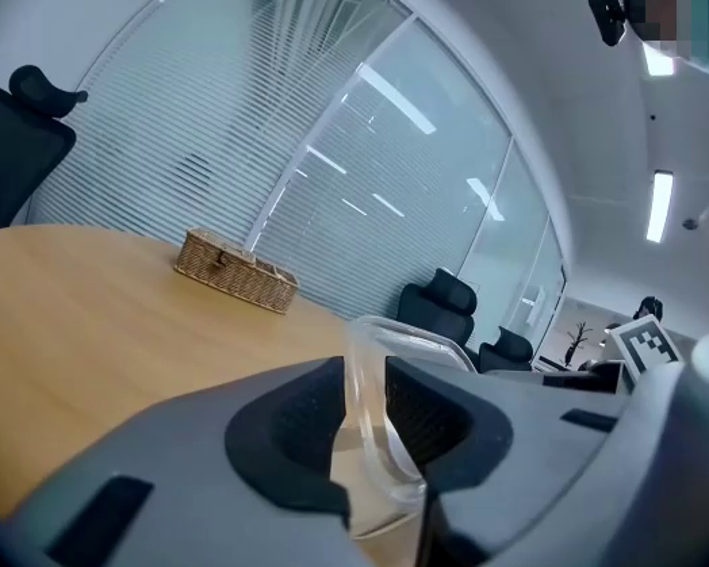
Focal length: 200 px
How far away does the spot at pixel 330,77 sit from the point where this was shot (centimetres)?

about 61.5 centimetres

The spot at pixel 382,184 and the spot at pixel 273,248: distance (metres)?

about 0.552 metres

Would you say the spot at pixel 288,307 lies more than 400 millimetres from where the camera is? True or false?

true

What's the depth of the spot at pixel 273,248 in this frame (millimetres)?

about 775 millimetres

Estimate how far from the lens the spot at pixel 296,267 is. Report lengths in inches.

about 32.8 inches

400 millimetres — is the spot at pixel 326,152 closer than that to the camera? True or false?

false

